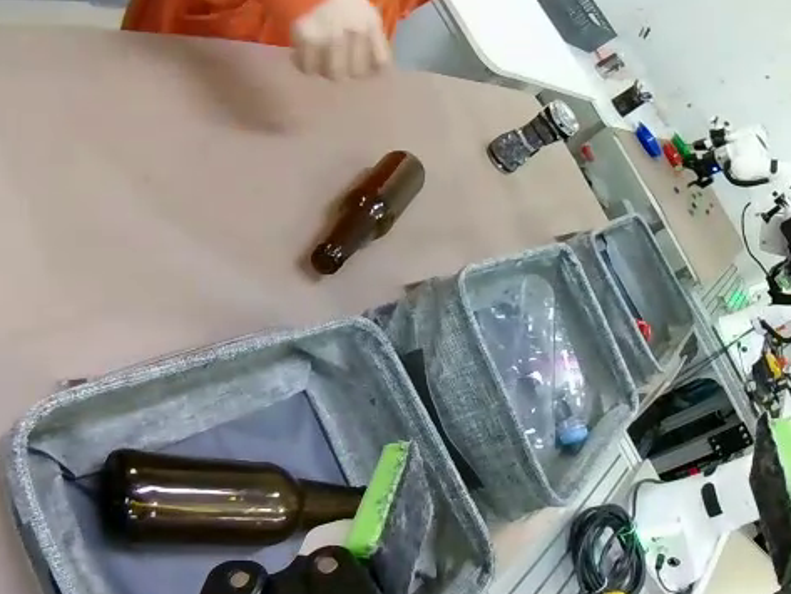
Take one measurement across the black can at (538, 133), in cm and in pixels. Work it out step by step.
True size ≈ 14.1 cm
Endpoints: (493, 163), (573, 111)
Size in the image = √((573 - 493)² + (163 - 111)²) = 95 px
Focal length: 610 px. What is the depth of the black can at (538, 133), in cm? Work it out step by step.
Distance from the camera = focal length × true size / size in the image = 610 × 14.1 / 95 = 90.5 cm
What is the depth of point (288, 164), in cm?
56.0
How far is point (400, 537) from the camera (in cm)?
11.6
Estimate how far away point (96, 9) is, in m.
1.503
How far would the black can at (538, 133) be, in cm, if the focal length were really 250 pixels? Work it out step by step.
Distance from the camera = focal length × true size / size in the image = 250 × 14.1 / 95 = 37.1 cm
